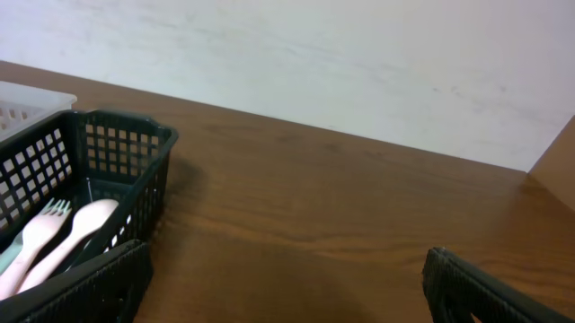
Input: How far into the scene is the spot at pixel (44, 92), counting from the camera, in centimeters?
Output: 32.2
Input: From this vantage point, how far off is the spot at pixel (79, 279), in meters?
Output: 0.069
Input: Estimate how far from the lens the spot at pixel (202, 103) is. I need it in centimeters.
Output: 60.4
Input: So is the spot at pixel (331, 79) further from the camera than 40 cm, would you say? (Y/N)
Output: Y
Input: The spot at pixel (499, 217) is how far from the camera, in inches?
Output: 18.3
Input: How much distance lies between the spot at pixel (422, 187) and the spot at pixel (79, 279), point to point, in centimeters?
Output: 51.3
